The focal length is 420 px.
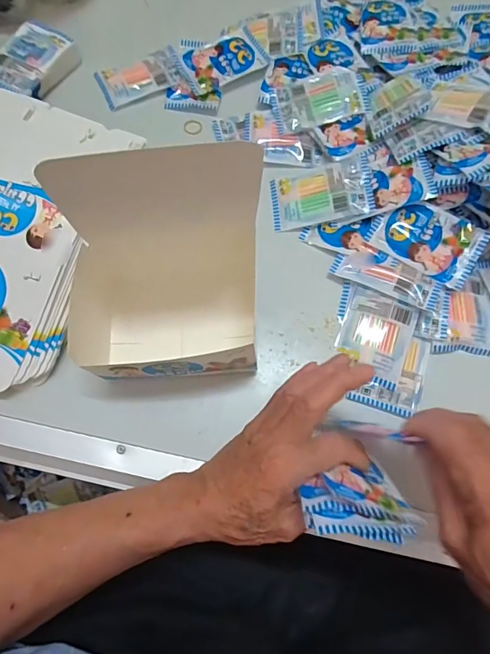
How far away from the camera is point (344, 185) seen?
0.429m

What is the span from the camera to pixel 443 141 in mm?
409

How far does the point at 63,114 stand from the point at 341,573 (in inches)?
20.46

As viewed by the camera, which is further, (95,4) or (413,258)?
(95,4)

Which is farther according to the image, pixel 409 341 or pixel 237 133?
pixel 237 133

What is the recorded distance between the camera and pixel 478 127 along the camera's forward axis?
0.394m

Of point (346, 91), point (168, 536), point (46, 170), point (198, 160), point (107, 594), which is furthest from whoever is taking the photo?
point (346, 91)

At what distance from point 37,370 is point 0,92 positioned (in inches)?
10.80

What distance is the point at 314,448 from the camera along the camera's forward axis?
29.2cm

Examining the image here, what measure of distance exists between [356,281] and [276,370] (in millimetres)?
120

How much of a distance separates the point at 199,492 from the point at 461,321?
0.942 feet

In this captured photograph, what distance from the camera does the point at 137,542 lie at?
0.300 m

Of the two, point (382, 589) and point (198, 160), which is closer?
point (198, 160)

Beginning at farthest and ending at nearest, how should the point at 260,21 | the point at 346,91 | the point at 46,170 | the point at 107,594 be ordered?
the point at 260,21 > the point at 346,91 > the point at 107,594 > the point at 46,170

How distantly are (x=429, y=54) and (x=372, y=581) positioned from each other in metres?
0.580

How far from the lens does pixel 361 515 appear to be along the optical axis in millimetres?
274

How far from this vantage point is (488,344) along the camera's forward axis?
1.328ft

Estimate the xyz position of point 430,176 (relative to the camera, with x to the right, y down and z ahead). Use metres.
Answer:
(0.180, -0.145, 0.405)

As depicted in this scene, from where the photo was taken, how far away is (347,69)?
474mm

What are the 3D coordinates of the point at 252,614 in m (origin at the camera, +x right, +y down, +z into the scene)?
(0.007, 0.262, 0.382)

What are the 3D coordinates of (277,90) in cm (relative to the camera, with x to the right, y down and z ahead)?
(3.7, -27.3, 48.5)

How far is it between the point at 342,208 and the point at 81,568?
15.04 inches

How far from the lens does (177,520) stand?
30.5cm
